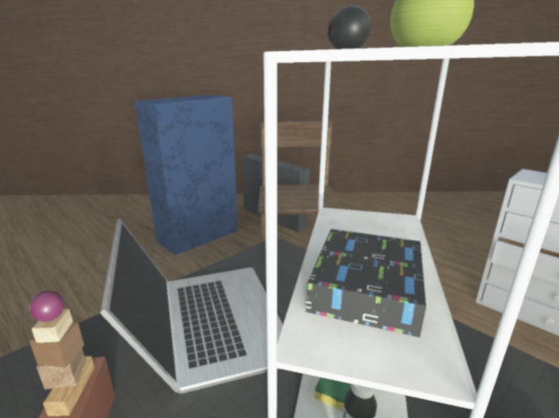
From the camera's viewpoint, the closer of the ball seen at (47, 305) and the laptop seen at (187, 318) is the ball.
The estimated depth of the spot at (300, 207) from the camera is 189 cm.
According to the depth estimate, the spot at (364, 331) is 37 cm from the camera.
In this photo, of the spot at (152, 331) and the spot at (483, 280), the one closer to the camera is the spot at (152, 331).
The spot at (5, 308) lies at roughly 177 cm from the camera.
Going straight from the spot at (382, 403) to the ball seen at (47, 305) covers 53 cm.
